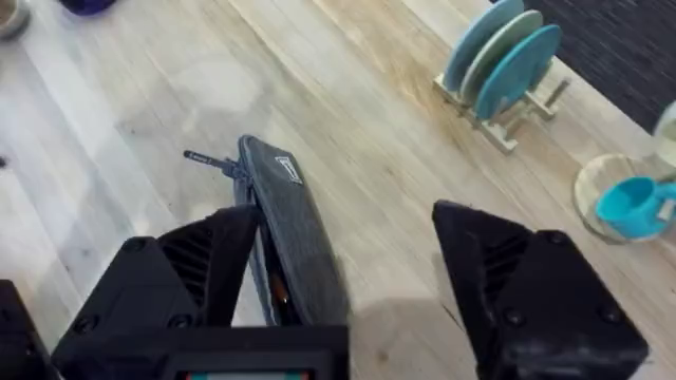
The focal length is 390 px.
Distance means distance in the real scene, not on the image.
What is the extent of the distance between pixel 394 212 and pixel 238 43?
1.043 ft

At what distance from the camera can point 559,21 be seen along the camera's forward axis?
1482 millimetres

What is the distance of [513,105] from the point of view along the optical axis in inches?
18.24

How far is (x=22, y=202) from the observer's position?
494 millimetres

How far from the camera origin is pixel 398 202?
0.451 metres

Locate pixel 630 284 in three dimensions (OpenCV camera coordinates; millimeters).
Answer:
(301, 105, 404)

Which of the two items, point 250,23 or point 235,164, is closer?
point 235,164

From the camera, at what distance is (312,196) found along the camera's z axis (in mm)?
456

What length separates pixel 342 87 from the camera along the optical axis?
50.1cm

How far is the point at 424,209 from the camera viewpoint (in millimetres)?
446

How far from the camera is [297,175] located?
0.433 metres

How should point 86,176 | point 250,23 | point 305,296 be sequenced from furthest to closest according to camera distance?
point 250,23 > point 86,176 > point 305,296

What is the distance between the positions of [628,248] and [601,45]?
53.43 inches

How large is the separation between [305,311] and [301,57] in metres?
0.336

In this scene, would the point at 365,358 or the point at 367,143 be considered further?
the point at 367,143

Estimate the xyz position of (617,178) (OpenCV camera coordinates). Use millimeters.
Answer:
(304, -6, 427)

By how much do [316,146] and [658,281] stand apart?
15.71 inches

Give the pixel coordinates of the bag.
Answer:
(290, 228)

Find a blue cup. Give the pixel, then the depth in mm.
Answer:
[634,201], 372 mm
